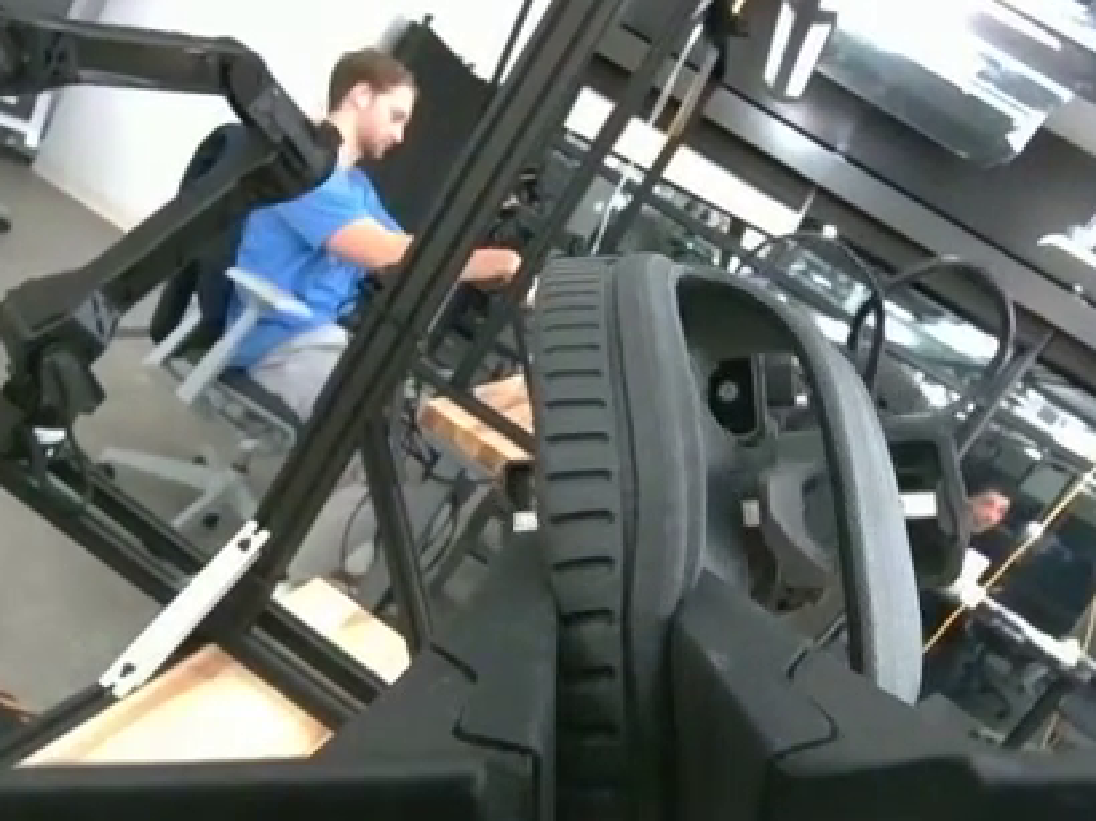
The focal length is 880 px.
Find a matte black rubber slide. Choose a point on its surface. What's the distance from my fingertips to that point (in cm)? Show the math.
Where the fingertips would meet: at (616, 568), depth ≈ 10.9 cm
Matte black rubber slide: at (616, 423), depth ≈ 10.1 cm
Forward = object depth - fingertip depth = 10.1 - 10.9 = -0.8 cm
Right of the fingertips ≈ -0.1 cm
Down from the fingertips ≈ -1.8 cm
Distance = √(forward² + right² + down²) = √((-0.8)² + (-0.1)² + (-1.8)²) = 2.0 cm
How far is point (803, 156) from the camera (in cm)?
448.3
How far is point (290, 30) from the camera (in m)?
3.734
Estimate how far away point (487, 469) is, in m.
1.732
